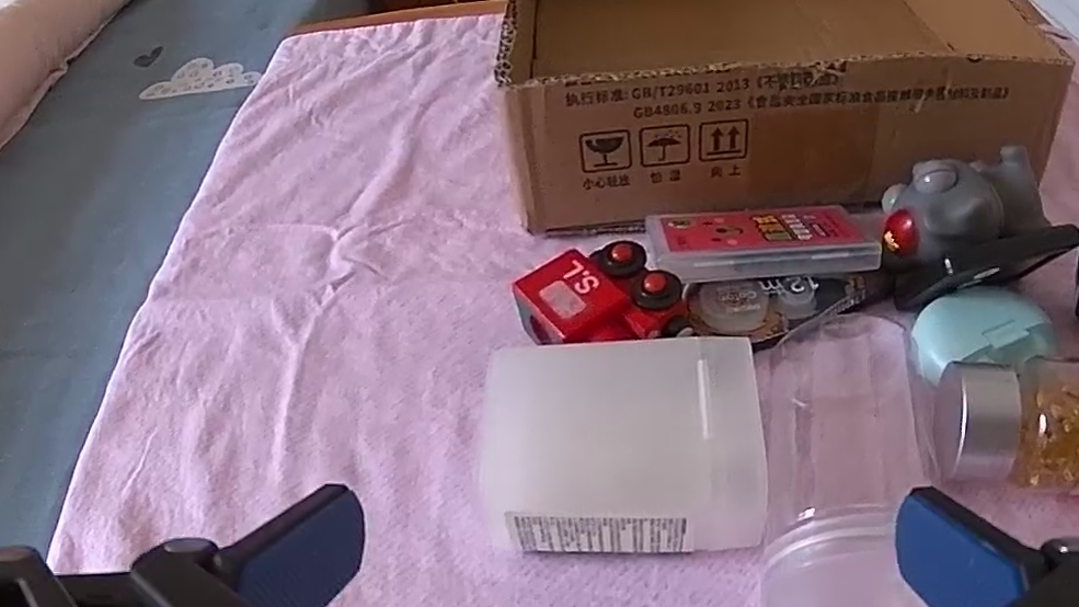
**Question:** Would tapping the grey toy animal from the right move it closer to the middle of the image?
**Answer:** yes

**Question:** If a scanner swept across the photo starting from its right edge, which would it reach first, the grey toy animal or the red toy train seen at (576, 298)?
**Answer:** the grey toy animal

